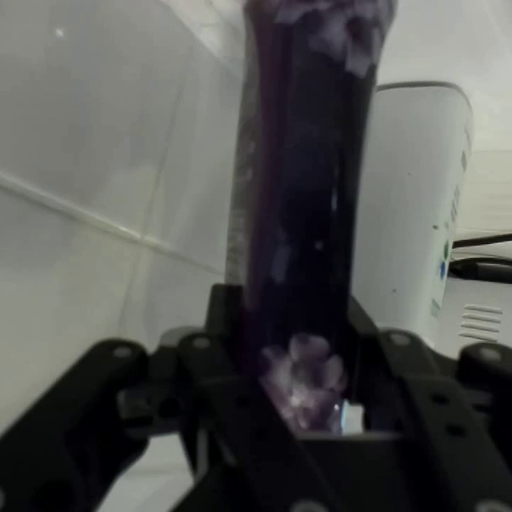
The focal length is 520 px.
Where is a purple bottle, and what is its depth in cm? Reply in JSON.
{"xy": [315, 38], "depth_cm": 12.1}
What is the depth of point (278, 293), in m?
0.128
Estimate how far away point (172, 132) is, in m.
0.259
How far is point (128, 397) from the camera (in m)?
0.111
